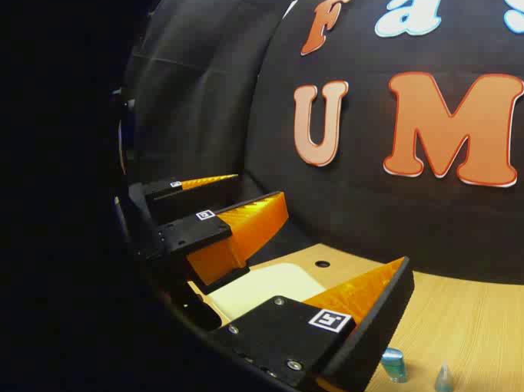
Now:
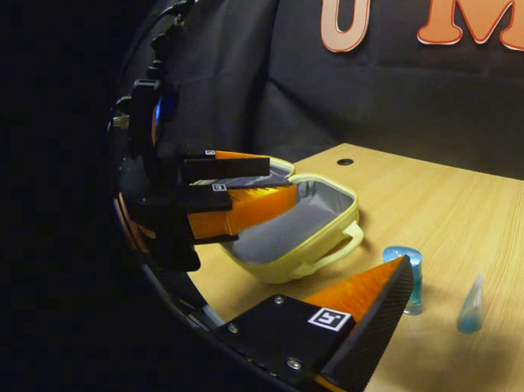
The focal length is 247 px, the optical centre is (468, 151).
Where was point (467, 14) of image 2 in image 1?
[427, 147]
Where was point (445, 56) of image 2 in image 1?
[409, 184]
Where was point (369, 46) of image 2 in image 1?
[339, 165]
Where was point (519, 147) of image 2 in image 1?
[479, 260]
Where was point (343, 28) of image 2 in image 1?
[315, 140]
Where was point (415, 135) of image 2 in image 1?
[385, 247]
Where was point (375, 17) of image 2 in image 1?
[344, 136]
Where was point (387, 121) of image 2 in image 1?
[359, 233]
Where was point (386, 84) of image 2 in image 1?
[356, 201]
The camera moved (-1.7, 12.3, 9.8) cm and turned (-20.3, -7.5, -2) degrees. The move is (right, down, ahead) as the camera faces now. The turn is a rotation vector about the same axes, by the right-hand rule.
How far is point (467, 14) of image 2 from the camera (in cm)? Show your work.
In image 1: (427, 147)
Lens distortion: too large to triangulate
Estimated depth ≈ 49.9 cm
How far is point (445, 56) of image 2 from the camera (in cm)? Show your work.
In image 1: (409, 184)
Lens distortion: too large to triangulate
Estimated depth ≈ 56.6 cm
